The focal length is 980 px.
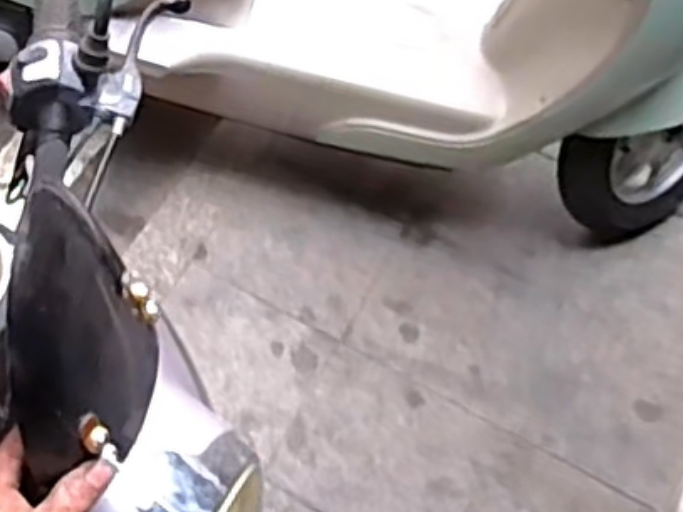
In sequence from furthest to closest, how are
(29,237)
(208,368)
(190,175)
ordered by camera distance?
1. (190,175)
2. (208,368)
3. (29,237)

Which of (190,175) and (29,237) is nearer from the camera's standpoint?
(29,237)

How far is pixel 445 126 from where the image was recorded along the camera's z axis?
1.733 meters

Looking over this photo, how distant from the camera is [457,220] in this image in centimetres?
190.7

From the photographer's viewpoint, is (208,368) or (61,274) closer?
(61,274)

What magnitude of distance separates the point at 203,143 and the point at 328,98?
0.328 metres

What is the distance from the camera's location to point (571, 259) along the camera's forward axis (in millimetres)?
1988

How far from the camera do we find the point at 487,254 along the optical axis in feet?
6.368

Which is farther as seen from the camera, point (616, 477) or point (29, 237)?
point (616, 477)

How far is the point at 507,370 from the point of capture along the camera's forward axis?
1846 millimetres

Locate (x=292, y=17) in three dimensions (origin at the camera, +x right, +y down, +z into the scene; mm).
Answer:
(-93, -405, 1735)

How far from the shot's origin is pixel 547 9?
163.4cm

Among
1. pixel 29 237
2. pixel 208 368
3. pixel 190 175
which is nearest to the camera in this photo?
pixel 29 237

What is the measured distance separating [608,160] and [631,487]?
0.543 metres

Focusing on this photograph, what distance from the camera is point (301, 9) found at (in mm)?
1755

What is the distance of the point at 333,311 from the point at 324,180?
28.8 cm

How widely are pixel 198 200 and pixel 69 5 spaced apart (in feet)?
3.756

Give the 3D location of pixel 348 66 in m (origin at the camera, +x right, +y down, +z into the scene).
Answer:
(-0.003, -0.312, 1.705)

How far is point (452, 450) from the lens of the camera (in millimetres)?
1730

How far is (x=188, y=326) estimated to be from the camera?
1.708 metres

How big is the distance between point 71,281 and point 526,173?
4.674 feet

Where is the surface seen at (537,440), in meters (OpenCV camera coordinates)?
(0.296, 0.304, 1.773)

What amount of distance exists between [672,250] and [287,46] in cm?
80.4
